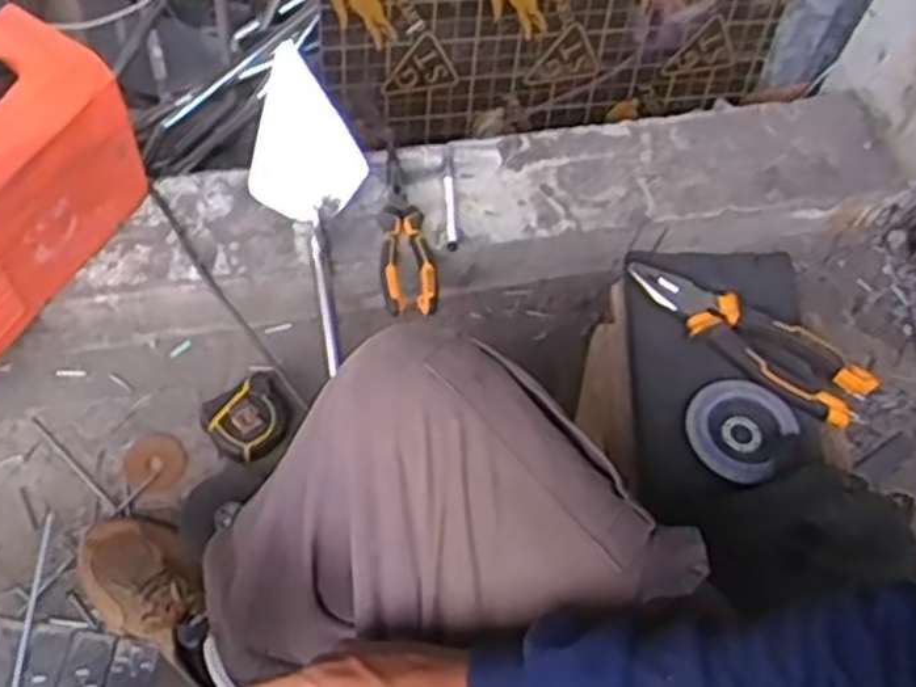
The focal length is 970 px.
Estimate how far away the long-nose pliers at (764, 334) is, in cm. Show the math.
Opposite edges: (633, 259), (862, 399)
Actual size across the view ≈ 20.4 cm
Apparent size = √((862 - 633)² + (399 - 259)²) = 268 px
Depth = focal length · actual size / apparent size = 970 · 20.4 / 268 = 73.8 cm
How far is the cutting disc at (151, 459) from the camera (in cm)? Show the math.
Opposite edges: (122, 463), (188, 463)
Actual size across the view ≈ 6.8 cm
Apparent size = 188 - 122 = 66 px
Depth = focal length · actual size / apparent size = 970 · 6.8 / 66 = 99.9 cm
